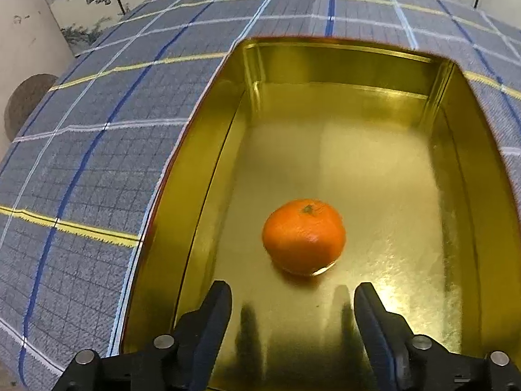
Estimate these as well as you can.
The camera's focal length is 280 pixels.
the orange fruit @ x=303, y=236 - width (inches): 1.5
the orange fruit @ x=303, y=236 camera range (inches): 4.9
